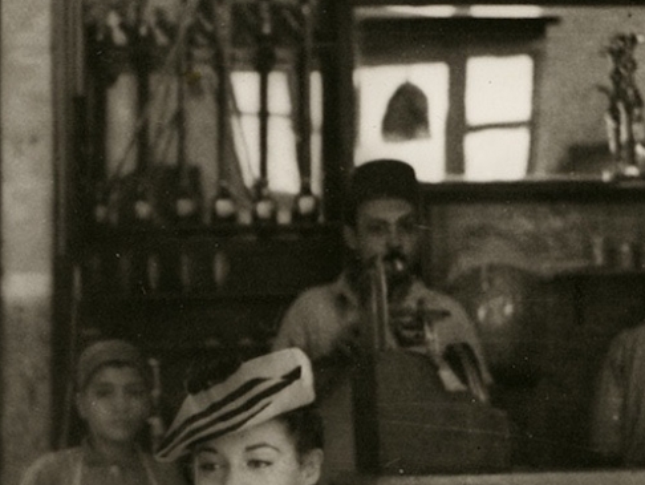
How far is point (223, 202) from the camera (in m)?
5.31
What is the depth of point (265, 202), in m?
5.34
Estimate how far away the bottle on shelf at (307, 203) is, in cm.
535.9
